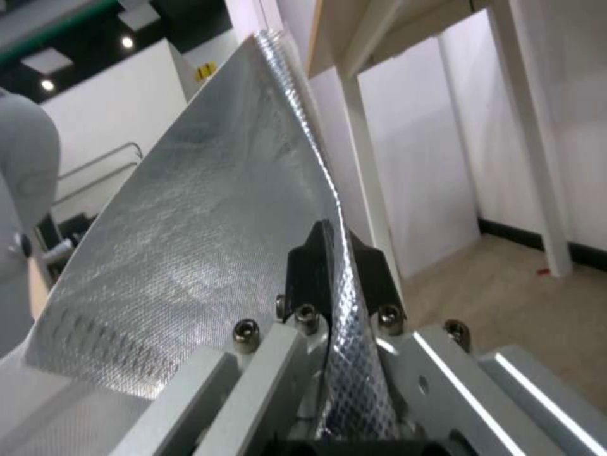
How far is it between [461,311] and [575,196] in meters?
0.418

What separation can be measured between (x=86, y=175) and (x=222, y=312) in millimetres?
3360

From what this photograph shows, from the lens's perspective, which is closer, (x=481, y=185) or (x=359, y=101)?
(x=359, y=101)

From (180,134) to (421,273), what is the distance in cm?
135.9

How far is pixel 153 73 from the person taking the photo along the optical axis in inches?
113.10

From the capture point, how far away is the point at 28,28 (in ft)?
9.763

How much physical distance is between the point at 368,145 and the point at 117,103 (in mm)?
2844

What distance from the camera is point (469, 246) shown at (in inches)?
54.05

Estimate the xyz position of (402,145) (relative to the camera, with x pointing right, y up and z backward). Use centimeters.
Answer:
(41.5, 27.3, -131.4)

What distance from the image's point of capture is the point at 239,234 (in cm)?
16.9

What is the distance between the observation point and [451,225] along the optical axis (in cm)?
136.8

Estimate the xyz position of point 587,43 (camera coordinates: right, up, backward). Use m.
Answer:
(0.700, 0.351, -0.757)

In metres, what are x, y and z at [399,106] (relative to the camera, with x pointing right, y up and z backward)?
(0.398, 0.393, -1.292)

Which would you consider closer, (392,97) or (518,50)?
(518,50)

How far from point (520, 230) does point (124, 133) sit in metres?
3.107

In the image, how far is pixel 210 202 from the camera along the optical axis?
6.62 inches

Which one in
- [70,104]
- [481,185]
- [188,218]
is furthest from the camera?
[70,104]

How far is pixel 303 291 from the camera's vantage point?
111 millimetres

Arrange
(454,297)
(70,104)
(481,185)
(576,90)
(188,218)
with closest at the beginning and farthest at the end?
(188,218) → (576,90) → (454,297) → (481,185) → (70,104)

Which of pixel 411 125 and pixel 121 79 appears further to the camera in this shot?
pixel 121 79

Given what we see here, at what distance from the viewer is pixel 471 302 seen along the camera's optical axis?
105.3 centimetres

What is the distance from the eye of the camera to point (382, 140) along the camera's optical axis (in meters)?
1.307

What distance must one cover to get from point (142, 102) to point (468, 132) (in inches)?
109.23
